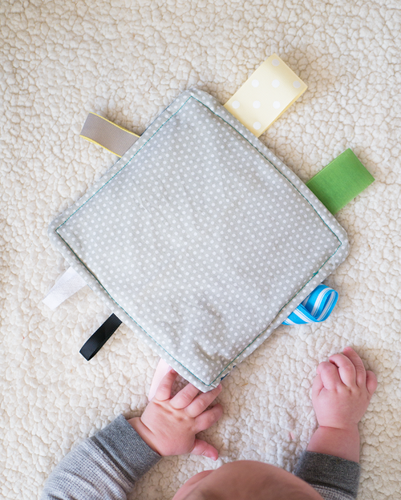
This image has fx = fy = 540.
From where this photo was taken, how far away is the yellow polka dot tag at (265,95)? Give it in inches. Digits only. 16.7
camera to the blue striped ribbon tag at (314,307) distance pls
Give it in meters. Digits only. 0.430
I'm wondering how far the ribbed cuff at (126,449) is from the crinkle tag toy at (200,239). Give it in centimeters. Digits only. 17.6
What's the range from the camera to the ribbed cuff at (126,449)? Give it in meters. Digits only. 0.428
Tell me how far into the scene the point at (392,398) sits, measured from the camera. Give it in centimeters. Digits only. 44.3
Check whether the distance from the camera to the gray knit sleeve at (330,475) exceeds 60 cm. no
